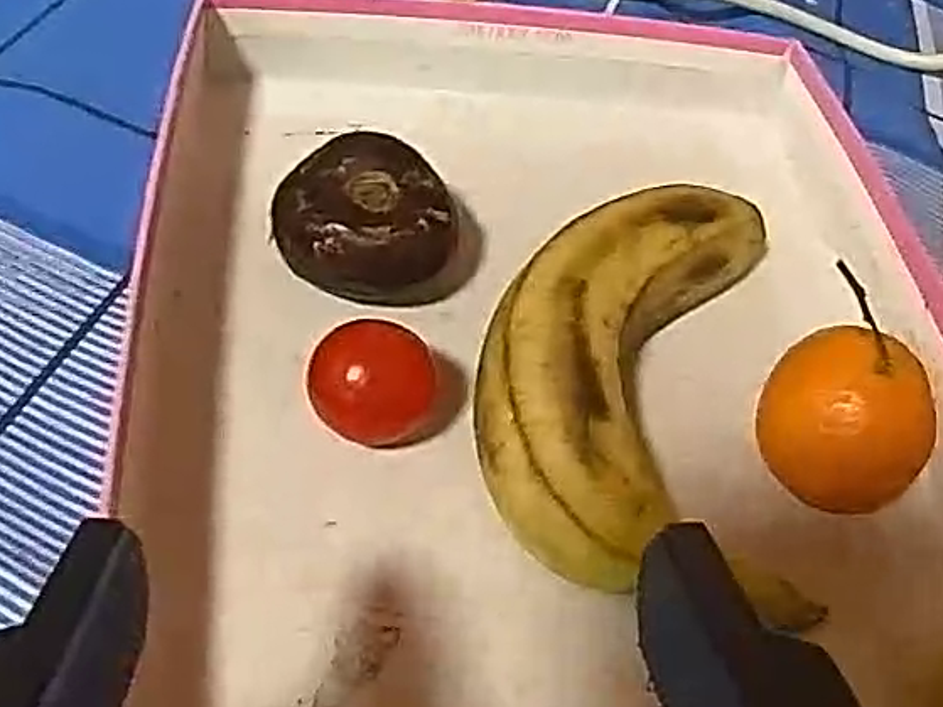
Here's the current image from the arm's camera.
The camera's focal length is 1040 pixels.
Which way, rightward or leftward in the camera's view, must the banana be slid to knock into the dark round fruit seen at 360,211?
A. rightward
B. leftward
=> B
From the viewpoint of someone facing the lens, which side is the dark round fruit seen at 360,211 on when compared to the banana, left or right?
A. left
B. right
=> B
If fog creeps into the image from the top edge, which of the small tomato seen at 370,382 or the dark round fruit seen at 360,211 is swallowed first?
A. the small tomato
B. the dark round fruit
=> B
